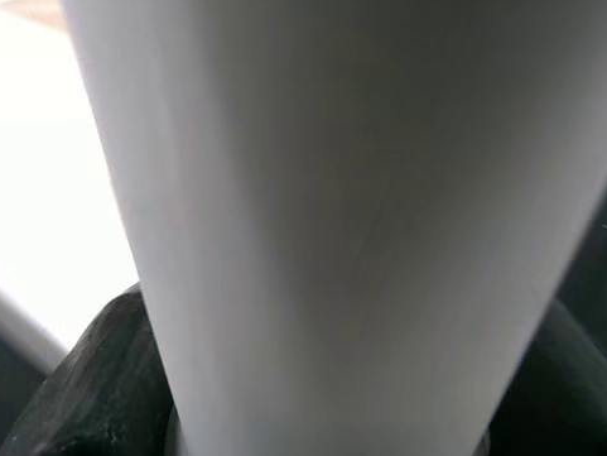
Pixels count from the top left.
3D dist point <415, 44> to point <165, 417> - 0.052 m.
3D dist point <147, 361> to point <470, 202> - 0.041 m.
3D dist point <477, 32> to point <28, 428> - 0.060 m.
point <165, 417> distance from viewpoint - 0.064 m.
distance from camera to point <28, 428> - 0.054 m.
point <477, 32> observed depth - 0.045 m.
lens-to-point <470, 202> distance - 0.052 m.
